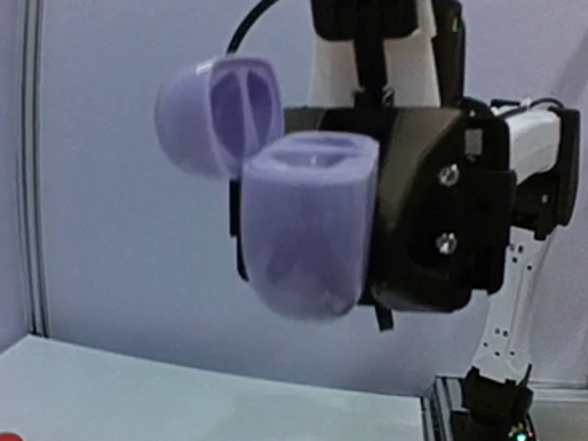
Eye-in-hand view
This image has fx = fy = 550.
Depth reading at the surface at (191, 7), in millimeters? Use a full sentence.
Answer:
From where the picture was taken, the surface at (191, 7) is about 804 mm away.
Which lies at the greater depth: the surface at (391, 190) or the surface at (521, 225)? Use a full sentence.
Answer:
Looking at the surface at (391, 190) and the surface at (521, 225), the one further back is the surface at (521, 225).
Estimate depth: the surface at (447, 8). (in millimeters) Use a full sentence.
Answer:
The z-distance from the camera to the surface at (447, 8) is 242 mm.
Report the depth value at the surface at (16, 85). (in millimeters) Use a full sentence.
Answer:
The photo places the surface at (16, 85) at a depth of 835 mm.
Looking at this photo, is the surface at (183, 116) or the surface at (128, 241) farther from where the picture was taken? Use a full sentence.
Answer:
Of the surface at (183, 116) and the surface at (128, 241), the more distant from the viewpoint is the surface at (128, 241).
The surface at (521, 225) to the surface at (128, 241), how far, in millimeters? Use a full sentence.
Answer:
The vector from the surface at (521, 225) to the surface at (128, 241) has a length of 640 mm.
